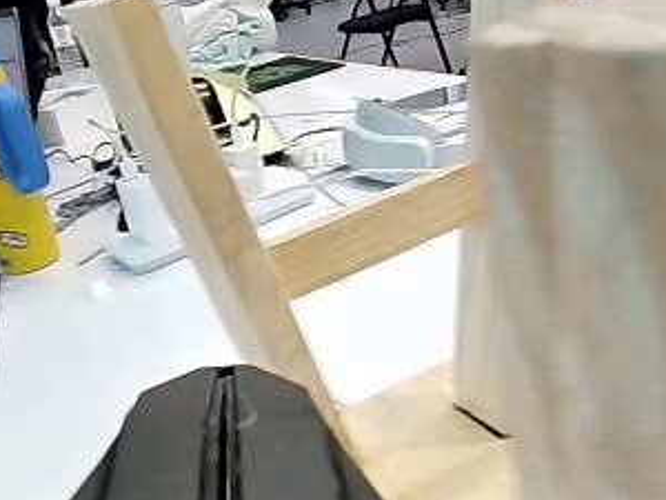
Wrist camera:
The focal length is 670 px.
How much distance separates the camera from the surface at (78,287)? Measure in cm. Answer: 61.9 centimetres
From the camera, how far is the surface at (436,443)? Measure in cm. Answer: 31.9 centimetres
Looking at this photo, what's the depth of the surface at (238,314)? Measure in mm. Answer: 204 millimetres
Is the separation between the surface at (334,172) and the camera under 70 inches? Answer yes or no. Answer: Yes
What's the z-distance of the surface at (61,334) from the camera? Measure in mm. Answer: 534 millimetres
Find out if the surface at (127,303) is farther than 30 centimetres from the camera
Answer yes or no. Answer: Yes
